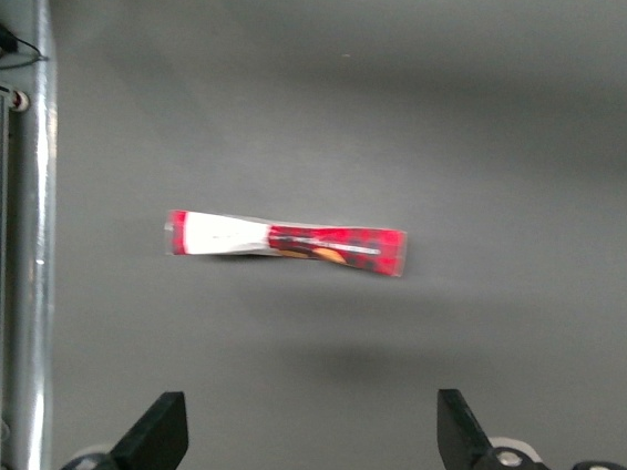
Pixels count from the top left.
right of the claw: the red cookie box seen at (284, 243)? No.
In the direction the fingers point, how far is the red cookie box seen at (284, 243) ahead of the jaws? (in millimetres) ~228 millimetres.
